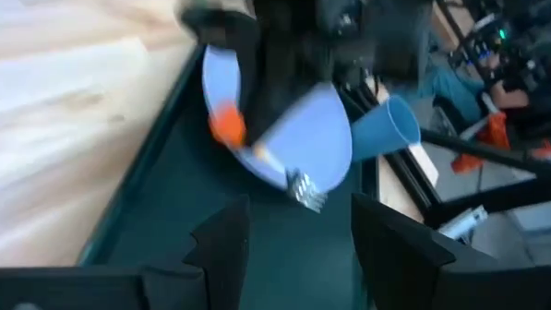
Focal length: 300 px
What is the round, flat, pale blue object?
A plate
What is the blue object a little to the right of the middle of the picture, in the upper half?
A blue cup
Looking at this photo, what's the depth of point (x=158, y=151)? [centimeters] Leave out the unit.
29.9
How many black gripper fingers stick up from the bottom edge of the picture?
There are two black gripper fingers.
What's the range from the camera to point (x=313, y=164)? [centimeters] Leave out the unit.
42.1
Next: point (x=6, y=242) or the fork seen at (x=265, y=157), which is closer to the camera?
point (x=6, y=242)
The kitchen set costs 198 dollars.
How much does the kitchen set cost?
The kitchen set costs 198 dollars.
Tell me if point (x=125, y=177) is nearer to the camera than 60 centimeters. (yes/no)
yes
